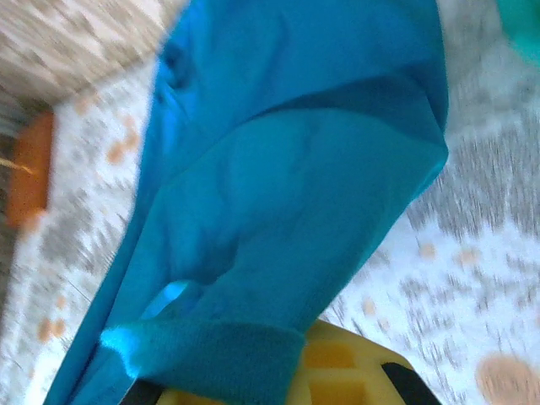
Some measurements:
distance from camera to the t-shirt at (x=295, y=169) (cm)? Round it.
30 centimeters
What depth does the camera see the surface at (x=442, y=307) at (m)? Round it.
0.26 meters
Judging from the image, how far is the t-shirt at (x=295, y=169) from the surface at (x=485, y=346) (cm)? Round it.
20 centimeters
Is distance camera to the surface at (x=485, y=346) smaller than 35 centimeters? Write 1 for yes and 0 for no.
1
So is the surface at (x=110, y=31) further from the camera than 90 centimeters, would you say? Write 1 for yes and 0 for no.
0
